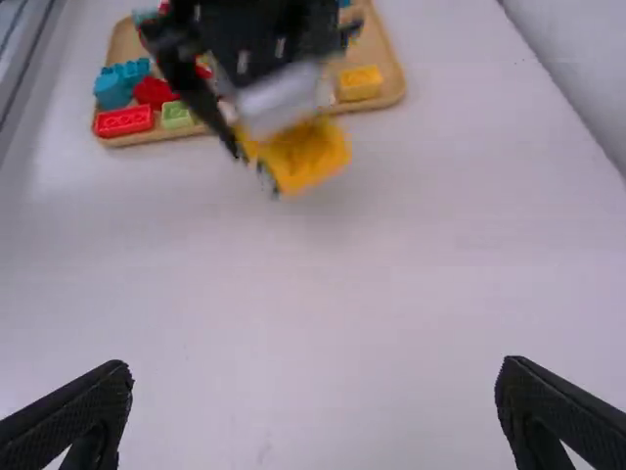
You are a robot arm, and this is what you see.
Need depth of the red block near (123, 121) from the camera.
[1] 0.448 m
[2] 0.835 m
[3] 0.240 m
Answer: [1] 0.448 m
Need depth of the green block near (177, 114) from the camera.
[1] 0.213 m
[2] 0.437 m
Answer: [2] 0.437 m
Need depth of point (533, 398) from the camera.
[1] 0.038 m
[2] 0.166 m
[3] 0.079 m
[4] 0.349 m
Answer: [3] 0.079 m
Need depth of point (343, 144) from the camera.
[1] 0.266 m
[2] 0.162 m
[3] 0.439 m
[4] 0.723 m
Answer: [1] 0.266 m
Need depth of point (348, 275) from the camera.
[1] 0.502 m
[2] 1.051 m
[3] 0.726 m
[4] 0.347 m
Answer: [4] 0.347 m
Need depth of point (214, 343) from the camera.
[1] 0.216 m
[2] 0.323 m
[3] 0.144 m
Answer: [2] 0.323 m
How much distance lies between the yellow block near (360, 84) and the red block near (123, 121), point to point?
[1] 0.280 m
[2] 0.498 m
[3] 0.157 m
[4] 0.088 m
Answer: [1] 0.280 m
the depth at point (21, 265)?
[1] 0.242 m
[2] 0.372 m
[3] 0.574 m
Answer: [2] 0.372 m
